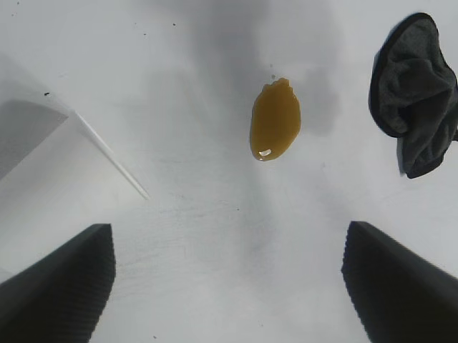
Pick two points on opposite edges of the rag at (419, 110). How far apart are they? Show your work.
True size ≈ 14.9 cm
Edges: (389, 34), (440, 163)
Apparent size = sqrt((440 - 389)^2 + (163 - 34)^2) = 139 px
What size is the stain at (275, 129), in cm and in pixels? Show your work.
True size ≈ 6.8 cm
Edges: (275, 81), (275, 158)
Apparent size = 158 - 81 = 77 px
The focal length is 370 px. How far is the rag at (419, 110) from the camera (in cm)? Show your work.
Distance from the camera = focal length * true size / apparent size = 370 * 14.9 / 139 = 39.7 cm
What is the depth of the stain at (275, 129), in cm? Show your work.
Distance from the camera = focal length * true size / apparent size = 370 * 6.8 / 77 = 32.7 cm
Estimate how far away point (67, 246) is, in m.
0.10
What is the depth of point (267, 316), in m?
0.34
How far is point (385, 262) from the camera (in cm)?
9.6
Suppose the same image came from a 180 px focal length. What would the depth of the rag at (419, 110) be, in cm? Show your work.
Distance from the camera = focal length * true size / apparent size = 180 * 14.9 / 139 = 19.3 cm
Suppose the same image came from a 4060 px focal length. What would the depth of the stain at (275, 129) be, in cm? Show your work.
Distance from the camera = focal length * true size / apparent size = 4060 * 6.8 / 77 = 358.5 cm
